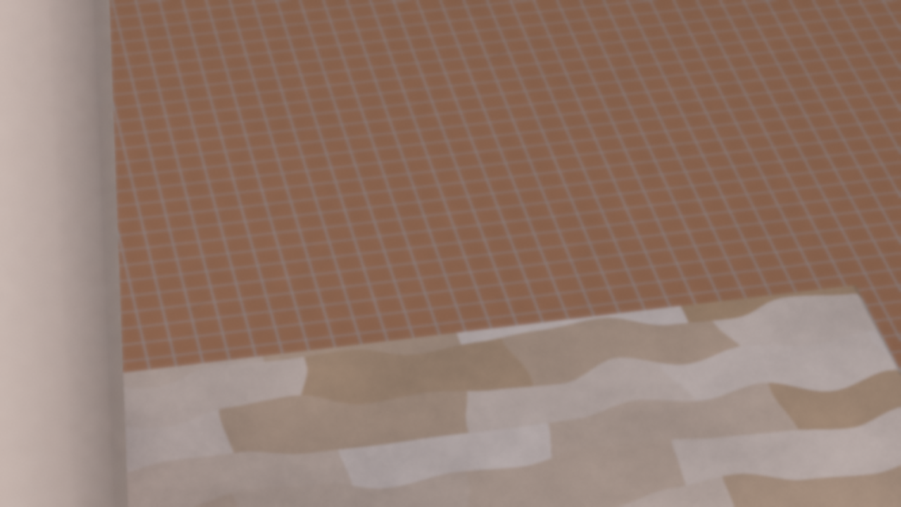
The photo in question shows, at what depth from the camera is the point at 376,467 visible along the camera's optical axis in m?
1.128

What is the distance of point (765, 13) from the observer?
2800 mm

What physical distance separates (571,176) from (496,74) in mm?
156

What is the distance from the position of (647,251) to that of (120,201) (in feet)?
1.347

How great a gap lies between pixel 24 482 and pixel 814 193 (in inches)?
75.93

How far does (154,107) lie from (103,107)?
201.3 cm

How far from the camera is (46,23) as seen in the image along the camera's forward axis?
635 millimetres

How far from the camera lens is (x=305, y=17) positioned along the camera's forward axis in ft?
9.132

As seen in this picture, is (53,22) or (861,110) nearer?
(53,22)

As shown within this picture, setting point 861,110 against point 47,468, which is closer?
point 47,468

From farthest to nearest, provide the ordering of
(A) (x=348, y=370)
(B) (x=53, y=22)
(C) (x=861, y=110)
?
1. (C) (x=861, y=110)
2. (A) (x=348, y=370)
3. (B) (x=53, y=22)

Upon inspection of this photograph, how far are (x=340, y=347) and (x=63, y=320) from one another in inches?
19.91

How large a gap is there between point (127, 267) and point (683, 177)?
0.447m

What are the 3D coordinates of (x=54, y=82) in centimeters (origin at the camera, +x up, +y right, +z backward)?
(3.3, -7.7, -64.4)

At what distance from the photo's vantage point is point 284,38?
275.7 centimetres

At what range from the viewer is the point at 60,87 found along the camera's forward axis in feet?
2.123

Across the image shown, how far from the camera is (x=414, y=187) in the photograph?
8.476ft

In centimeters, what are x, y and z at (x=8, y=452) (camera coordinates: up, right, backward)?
(-4.2, -9.2, -68.9)

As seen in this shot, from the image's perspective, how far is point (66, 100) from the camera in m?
0.650

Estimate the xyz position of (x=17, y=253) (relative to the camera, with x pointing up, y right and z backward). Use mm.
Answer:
(0, -87, -662)

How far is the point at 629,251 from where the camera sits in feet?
8.265

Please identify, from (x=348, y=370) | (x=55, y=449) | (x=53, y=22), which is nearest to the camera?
(x=53, y=22)
